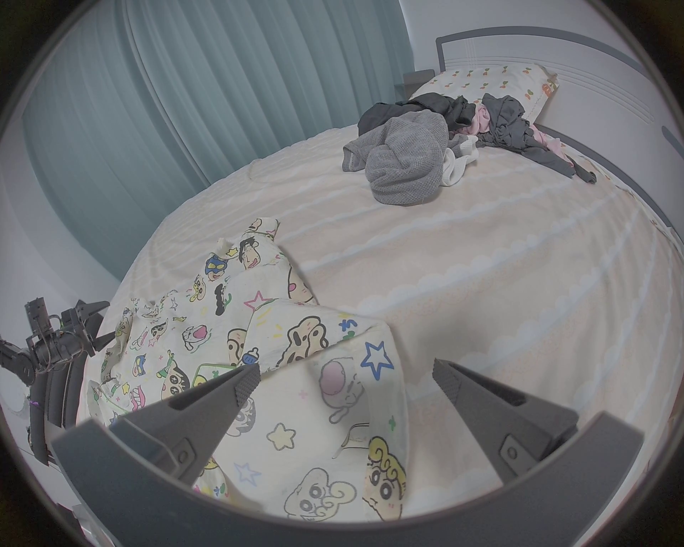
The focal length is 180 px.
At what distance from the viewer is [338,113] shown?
1.009m

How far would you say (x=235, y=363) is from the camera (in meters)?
0.152

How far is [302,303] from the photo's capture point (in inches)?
6.50

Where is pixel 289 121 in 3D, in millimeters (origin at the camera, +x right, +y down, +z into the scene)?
(-338, -998, 973)

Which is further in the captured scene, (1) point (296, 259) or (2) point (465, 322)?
(1) point (296, 259)

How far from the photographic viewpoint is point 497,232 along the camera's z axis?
0.555 feet

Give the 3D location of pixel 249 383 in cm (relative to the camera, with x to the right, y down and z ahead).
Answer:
(-4.5, 5.4, 7.7)

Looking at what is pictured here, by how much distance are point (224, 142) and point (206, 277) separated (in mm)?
1244

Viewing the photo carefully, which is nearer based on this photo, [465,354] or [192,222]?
[465,354]

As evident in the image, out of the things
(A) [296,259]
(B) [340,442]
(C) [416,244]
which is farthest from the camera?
(A) [296,259]

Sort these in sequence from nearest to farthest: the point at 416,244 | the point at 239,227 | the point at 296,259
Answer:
the point at 416,244
the point at 296,259
the point at 239,227

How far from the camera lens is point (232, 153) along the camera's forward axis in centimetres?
99.9

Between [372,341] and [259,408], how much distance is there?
0.369ft

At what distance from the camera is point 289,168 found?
1.580 feet

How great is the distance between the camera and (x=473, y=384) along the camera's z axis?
0.058 metres

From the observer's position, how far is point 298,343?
13.7 centimetres

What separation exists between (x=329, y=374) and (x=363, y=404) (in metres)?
0.035

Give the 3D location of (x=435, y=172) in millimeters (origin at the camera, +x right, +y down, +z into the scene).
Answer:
(125, -134, 209)

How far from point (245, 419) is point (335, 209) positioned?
0.286m

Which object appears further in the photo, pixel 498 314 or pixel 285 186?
pixel 285 186

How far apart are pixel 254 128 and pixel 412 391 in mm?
1452

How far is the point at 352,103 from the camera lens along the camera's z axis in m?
0.980

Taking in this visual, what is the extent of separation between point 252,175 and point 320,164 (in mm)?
369
